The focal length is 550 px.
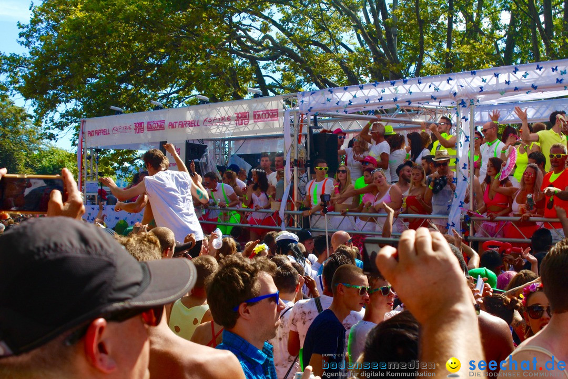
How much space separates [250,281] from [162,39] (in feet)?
57.0

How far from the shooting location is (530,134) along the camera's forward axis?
9367 mm

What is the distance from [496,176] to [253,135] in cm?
519

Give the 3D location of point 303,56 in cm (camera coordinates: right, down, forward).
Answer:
(72, -487, 2008)

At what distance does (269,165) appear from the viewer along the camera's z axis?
1321cm

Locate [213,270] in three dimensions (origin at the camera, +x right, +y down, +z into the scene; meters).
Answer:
(-0.50, 0.57, 3.88)

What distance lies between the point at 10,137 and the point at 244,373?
46476 mm

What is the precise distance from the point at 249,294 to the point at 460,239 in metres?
4.32

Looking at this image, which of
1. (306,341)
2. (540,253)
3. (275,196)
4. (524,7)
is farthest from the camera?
(524,7)

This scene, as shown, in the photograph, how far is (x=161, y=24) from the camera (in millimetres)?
18906

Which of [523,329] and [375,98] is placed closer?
[523,329]

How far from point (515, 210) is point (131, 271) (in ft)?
26.4

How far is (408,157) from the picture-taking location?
37.4ft

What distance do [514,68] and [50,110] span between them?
18838mm

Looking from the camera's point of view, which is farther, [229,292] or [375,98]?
[375,98]

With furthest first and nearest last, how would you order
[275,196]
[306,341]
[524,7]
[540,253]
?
[524,7], [275,196], [540,253], [306,341]

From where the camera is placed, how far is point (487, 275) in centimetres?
445

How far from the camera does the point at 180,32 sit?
1944 cm

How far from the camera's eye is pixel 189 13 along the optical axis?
18.9 metres

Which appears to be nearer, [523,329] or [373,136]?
[523,329]

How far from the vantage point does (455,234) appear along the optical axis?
22.3 ft

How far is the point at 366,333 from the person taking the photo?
3.12 m

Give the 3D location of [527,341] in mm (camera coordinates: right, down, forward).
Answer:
(928, 580, 2086)
